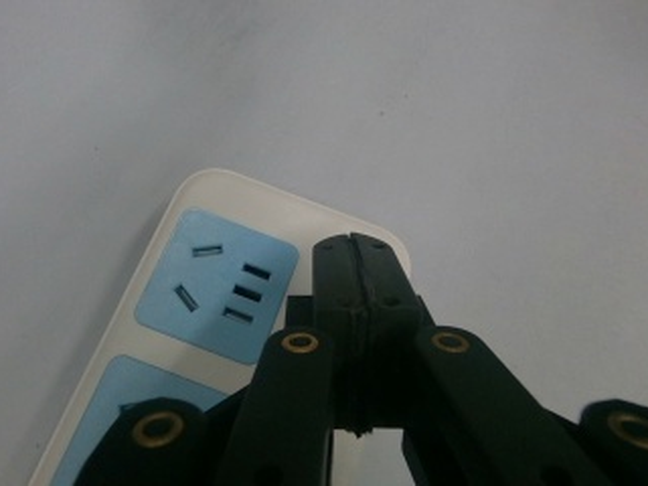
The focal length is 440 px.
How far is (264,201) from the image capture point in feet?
0.407

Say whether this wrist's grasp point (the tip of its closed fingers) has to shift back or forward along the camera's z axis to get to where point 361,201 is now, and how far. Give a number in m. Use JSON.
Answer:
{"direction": "forward", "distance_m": 0.047}

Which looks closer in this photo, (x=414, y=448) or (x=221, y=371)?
(x=414, y=448)

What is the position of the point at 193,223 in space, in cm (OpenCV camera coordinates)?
(-3.6, -0.5, 11.9)

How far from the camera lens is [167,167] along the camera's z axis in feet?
0.502

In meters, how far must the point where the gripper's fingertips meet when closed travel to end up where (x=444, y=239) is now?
0.061

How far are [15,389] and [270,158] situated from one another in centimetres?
10.9

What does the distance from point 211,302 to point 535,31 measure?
0.616ft

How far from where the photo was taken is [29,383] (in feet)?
0.411

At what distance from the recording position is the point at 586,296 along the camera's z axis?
0.161m

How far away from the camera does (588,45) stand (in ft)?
0.661

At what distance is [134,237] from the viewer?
14.4cm

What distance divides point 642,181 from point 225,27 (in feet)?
0.592

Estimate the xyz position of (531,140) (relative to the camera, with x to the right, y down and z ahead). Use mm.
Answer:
(84, -41, 180)

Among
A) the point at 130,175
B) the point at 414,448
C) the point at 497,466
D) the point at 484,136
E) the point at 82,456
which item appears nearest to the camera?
the point at 497,466

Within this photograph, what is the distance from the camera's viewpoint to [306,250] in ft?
0.398

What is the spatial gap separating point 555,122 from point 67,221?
7.52 inches

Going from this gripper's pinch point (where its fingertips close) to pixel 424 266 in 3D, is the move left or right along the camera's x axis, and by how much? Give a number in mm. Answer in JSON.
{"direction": "right", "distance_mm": 29}

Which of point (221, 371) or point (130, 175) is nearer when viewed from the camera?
point (221, 371)

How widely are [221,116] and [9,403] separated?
115mm

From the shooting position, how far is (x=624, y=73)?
19.9 centimetres

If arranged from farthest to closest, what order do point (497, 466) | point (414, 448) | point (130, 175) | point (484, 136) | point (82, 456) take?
point (484, 136) > point (130, 175) > point (82, 456) > point (414, 448) > point (497, 466)

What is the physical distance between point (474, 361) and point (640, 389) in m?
0.128

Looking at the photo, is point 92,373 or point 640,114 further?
point 640,114

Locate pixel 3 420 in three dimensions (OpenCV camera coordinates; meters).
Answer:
(-0.092, 0.051, 0.121)

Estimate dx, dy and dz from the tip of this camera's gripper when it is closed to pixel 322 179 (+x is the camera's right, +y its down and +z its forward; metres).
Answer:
(-0.006, -0.030, 0.048)

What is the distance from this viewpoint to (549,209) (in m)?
0.171
